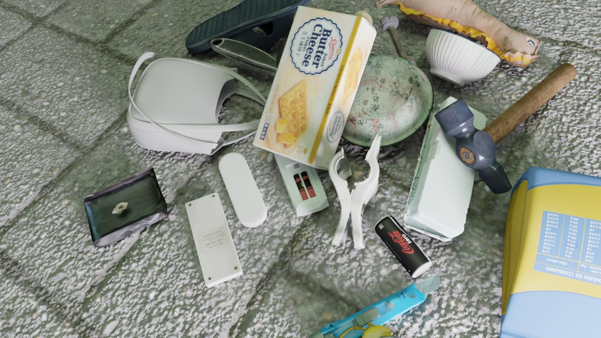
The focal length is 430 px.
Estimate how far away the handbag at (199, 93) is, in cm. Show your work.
Opposite edges: (129, 103), (265, 103)
Physical size ≈ 22.4 cm
Apparent size = 265 - 129 = 136 px
Distance = focal length × physical size / apparent size = 430 × 22.4 / 136 = 70.8 cm
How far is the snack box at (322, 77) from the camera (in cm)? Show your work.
Opposite edges: (341, 13), (291, 159)
Physical size ≈ 21.7 cm
Apparent size = √((341 - 291)² + (159 - 13)²) = 154 px
Distance = focal length × physical size / apparent size = 430 × 21.7 / 154 = 60.6 cm
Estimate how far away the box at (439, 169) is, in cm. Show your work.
Opposite edges: (435, 112), (407, 227)
Physical size ≈ 15.6 cm
Apparent size = √((435 - 407)² + (227 - 112)²) = 118 px
Distance = focal length × physical size / apparent size = 430 × 15.6 / 118 = 56.8 cm
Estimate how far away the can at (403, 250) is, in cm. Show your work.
Opposite edges: (381, 219), (423, 272)
Physical size ≈ 8.8 cm
Apparent size = √((423 - 381)² + (272 - 219)²) = 68 px
Distance = focal length × physical size / apparent size = 430 × 8.8 / 68 = 55.6 cm
